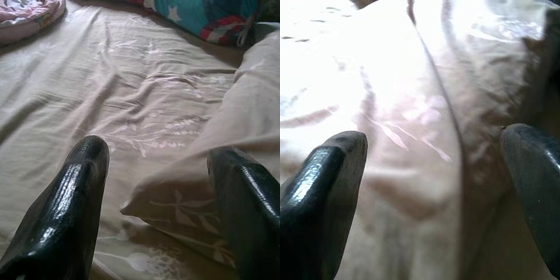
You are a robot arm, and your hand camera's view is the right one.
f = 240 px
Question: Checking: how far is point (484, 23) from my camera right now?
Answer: roughly 31.3 centimetres

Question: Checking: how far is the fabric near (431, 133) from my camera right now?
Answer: roughly 19.7 centimetres

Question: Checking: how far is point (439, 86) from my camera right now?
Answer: roughly 23.4 centimetres

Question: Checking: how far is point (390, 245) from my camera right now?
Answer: roughly 14.1 centimetres

